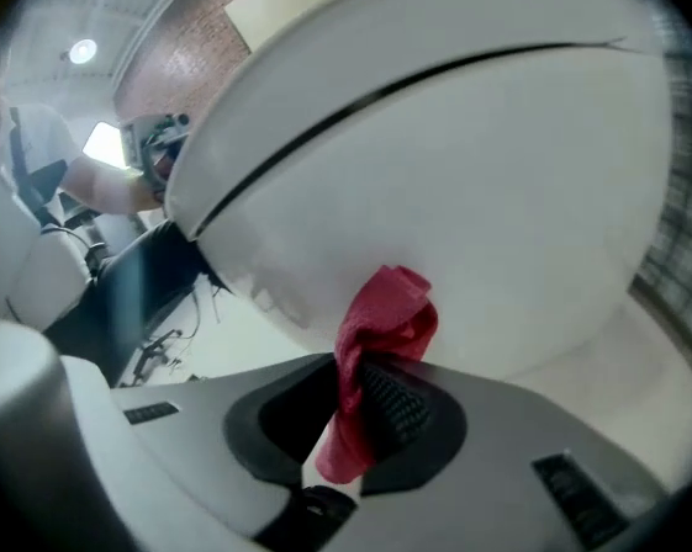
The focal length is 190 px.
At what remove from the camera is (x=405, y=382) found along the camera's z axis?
70mm

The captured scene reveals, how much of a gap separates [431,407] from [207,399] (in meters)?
0.074

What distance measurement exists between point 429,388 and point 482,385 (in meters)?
0.021

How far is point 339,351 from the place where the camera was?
0.101 m

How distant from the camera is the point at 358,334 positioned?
0.333 feet

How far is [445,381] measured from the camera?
65mm

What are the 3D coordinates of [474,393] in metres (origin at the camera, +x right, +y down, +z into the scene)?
(0.045, 0.042, 0.053)

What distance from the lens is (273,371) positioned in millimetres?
77

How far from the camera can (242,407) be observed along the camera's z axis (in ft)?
0.158

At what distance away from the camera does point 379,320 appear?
0.331ft

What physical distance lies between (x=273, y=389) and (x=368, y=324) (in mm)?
58

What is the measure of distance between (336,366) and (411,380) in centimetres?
4.5

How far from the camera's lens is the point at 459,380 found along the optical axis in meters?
0.064

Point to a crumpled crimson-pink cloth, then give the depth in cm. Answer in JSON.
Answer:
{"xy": [379, 325], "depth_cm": 10.1}

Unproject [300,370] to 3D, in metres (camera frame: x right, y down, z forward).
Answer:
(-0.021, 0.044, 0.081)
